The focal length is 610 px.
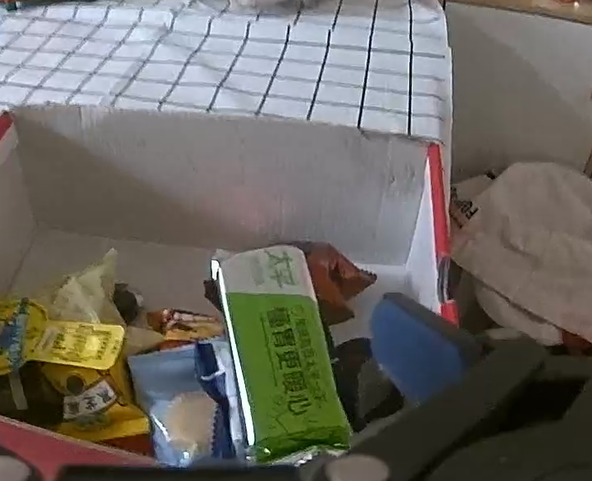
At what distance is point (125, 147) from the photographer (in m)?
0.379

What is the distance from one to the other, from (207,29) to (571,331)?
591mm

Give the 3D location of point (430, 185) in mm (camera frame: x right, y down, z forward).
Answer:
(75, -29, 335)

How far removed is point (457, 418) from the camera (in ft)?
0.239

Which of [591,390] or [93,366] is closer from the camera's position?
[591,390]

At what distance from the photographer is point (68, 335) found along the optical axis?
0.298m

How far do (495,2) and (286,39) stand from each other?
0.998 feet

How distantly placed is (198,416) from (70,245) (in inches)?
7.78

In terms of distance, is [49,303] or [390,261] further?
[390,261]

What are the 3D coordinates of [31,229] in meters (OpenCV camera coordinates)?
(-0.192, -0.005, 0.418)

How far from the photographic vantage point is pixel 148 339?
1.096 ft

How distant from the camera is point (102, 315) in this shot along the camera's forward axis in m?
0.321

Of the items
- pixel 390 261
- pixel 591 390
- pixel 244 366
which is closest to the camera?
pixel 591 390

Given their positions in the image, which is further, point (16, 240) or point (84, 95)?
point (84, 95)

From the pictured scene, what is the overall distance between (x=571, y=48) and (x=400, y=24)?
0.267m

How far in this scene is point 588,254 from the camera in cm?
78.1

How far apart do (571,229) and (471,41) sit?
301 millimetres

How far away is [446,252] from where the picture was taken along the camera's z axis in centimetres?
29.0

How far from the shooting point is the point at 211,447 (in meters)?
0.274

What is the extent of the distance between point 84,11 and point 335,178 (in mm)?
511

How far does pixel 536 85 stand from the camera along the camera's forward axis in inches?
31.99

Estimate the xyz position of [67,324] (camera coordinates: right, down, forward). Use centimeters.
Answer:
(-11.8, 4.6, 30.3)

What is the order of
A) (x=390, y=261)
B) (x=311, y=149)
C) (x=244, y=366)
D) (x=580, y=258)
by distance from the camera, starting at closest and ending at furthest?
(x=244, y=366) < (x=311, y=149) < (x=390, y=261) < (x=580, y=258)
